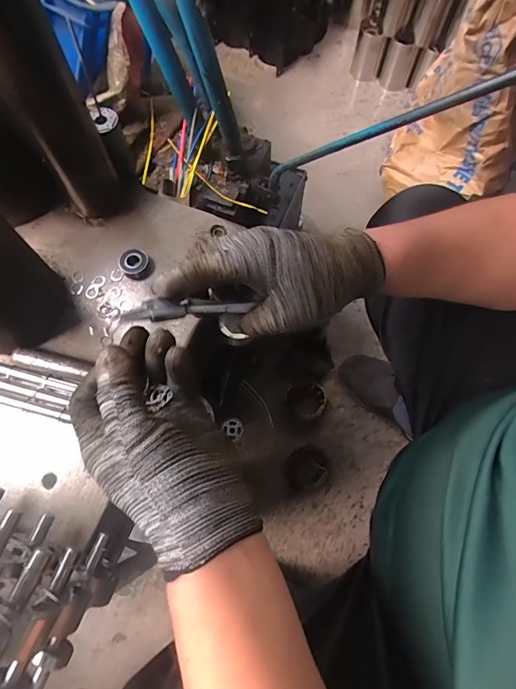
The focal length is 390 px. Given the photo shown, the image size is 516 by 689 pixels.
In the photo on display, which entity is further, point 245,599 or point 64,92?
point 64,92

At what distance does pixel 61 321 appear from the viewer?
1.428 ft

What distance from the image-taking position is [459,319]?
0.467 m

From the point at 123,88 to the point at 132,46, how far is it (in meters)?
0.057

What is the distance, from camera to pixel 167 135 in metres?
0.650

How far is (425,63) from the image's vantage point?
105.4 centimetres

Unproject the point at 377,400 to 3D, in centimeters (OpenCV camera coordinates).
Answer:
(23.8, 11.2, 78.2)

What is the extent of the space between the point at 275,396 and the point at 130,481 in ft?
2.075

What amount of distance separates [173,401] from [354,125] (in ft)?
3.716

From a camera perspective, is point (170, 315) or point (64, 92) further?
point (64, 92)

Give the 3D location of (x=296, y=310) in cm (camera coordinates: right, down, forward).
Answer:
(2.9, -2.6, 29.6)

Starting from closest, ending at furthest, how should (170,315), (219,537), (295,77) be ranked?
(219,537) → (170,315) → (295,77)

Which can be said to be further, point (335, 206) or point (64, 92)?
point (335, 206)

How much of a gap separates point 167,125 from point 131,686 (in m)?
0.720

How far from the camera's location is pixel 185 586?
21.5 centimetres

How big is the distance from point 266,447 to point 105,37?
2.492ft

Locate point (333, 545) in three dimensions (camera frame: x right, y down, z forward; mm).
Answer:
(144, 385, 749)

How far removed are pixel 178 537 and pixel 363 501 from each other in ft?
2.157

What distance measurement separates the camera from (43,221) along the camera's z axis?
0.483 metres

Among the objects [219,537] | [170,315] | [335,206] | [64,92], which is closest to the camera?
[219,537]

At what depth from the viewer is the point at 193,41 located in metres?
0.443

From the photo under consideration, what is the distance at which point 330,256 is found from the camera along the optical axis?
29.7 centimetres

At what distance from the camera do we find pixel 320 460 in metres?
0.784
